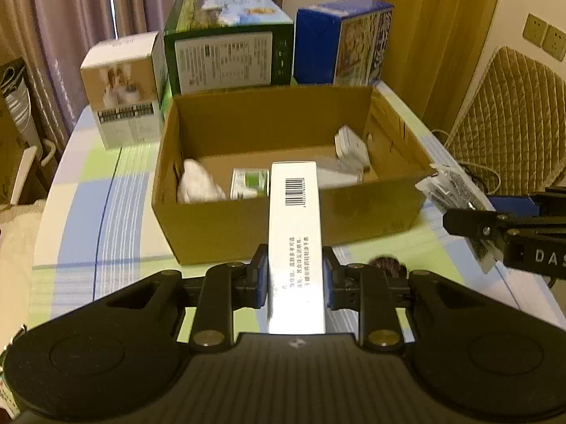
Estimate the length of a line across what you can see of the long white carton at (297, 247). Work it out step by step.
Physical size ≈ 2.6 cm
Edge pixels: (268, 248), (322, 247)
Apparent size = √((322 − 268)² + (248 − 247)²) = 54 px
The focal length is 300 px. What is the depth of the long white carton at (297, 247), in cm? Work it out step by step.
Distance from the camera = focal length × physical size ÷ apparent size = 300 × 2.6 ÷ 54 = 14.4 cm
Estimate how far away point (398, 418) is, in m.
0.04
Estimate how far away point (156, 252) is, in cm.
38.2
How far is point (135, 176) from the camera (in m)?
0.48
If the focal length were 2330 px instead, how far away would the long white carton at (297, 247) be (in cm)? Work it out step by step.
Distance from the camera = focal length × physical size ÷ apparent size = 2330 × 2.6 ÷ 54 = 112.2 cm
